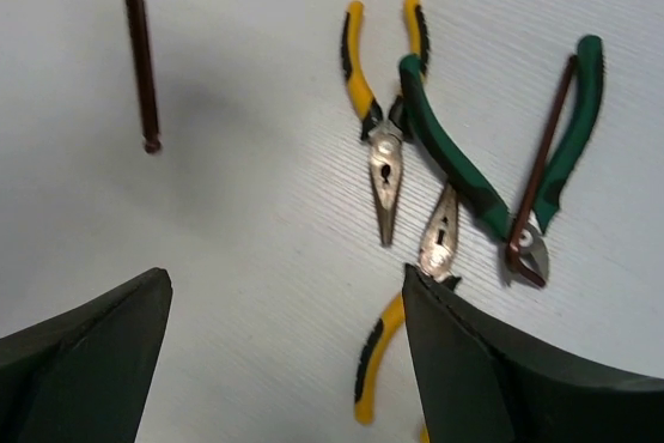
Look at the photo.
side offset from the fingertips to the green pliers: right 12 centimeters
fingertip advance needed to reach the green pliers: 9 centimeters
